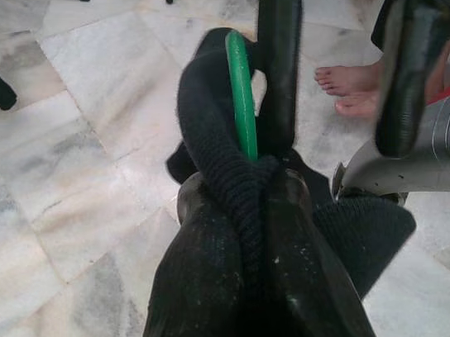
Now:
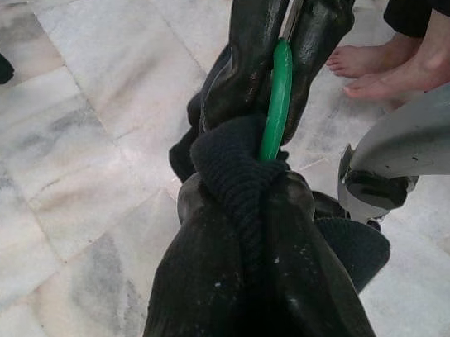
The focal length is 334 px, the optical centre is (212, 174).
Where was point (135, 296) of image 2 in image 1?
[136, 316]
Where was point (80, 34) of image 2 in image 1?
[81, 59]
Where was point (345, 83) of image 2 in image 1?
[337, 101]
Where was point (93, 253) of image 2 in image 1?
[94, 274]
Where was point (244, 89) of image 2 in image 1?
moved
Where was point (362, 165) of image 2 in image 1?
[354, 182]
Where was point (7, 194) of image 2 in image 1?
[10, 216]
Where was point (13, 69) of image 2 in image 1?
[16, 95]
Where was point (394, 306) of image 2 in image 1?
[394, 320]
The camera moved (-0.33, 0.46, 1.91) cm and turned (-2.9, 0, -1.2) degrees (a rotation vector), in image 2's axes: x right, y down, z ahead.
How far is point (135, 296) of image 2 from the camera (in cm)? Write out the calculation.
Same point in image 1: (136, 316)
Lens distortion: small
With the camera's turn undone = (136, 316) rotated by (2.9, 0, 1.2) degrees = (135, 295)
Parallax in y = 295 − 296 = -1 px, too small to triangulate
Estimated depth ≈ 74.4 cm
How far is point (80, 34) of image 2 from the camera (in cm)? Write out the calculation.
Same point in image 1: (81, 59)
Lens distortion: small
With the camera's turn undone = (81, 59) rotated by (2.9, 0, 1.2) degrees = (81, 37)
Parallax in y = 37 − 34 = 3 px, too small to triangulate
Estimated depth ≈ 95.0 cm
